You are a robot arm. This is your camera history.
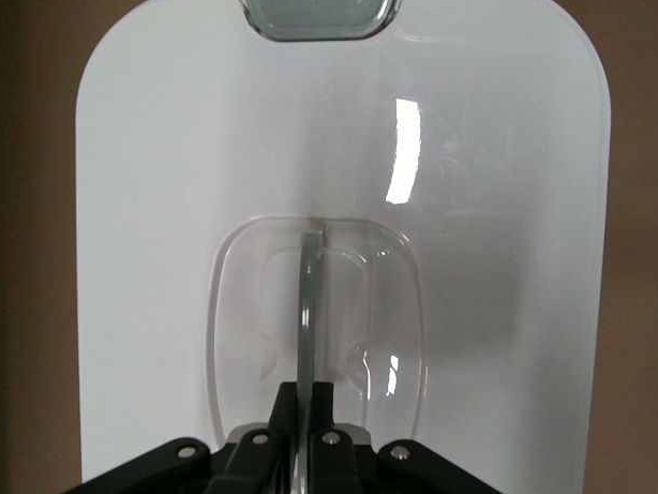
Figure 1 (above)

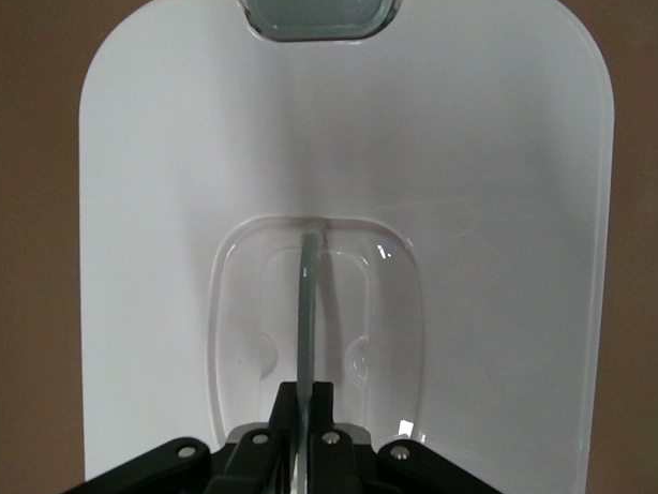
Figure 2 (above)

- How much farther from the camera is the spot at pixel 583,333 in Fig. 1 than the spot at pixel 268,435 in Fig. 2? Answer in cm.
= 6.9
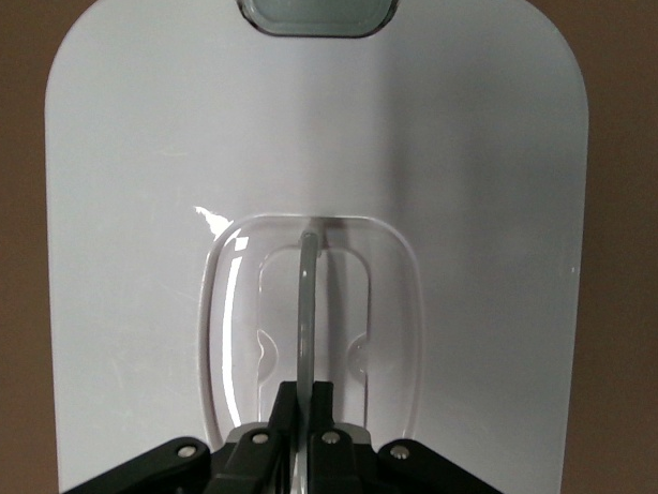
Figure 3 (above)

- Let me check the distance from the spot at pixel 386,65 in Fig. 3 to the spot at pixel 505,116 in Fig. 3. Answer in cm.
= 5.7
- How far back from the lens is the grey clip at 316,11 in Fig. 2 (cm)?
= 17.8
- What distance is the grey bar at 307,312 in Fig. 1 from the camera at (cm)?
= 17.7
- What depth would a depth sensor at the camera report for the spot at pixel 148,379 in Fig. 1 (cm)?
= 20.6
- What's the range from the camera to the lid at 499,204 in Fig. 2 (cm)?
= 18.3
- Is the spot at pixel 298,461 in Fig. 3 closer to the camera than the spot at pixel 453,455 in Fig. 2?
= yes
